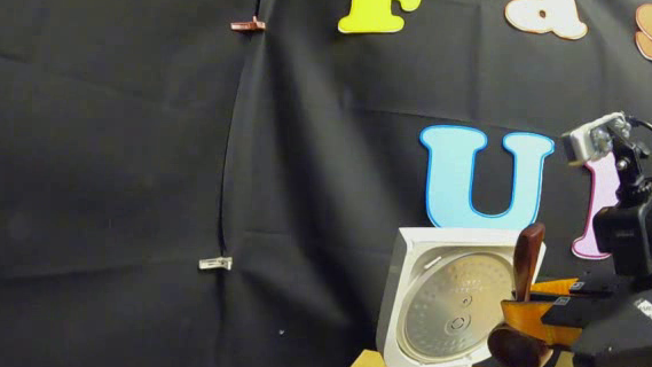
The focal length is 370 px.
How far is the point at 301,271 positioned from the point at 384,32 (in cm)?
74.2

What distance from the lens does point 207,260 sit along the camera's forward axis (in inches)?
33.51

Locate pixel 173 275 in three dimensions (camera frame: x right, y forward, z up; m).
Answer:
(-0.351, 0.761, -0.230)

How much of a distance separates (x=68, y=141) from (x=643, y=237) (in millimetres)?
790

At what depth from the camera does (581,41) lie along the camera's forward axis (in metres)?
0.732

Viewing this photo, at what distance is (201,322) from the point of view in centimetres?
82.5

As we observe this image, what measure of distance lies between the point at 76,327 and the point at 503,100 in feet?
3.525

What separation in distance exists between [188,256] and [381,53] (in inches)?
29.27

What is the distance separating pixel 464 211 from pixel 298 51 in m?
0.647

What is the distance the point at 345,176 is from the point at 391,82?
11.56 inches

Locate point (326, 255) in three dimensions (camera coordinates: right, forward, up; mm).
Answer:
(-1, 893, -201)

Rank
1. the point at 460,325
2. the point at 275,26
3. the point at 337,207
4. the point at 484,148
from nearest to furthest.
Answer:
the point at 460,325
the point at 484,148
the point at 337,207
the point at 275,26

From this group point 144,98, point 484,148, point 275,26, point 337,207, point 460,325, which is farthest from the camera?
point 275,26

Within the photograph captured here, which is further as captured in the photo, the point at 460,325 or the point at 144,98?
the point at 144,98

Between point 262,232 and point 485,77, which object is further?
point 262,232

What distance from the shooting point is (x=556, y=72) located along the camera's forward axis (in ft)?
2.476

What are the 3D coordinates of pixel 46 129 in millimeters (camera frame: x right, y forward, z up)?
(-475, 488, 123)

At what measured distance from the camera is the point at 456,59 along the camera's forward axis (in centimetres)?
83.7

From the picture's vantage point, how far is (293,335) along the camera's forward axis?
900mm

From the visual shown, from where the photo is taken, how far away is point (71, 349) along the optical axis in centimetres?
49.7

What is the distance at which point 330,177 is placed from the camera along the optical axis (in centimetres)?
90.0

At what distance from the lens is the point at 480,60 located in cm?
81.7

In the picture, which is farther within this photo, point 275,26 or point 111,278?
point 275,26
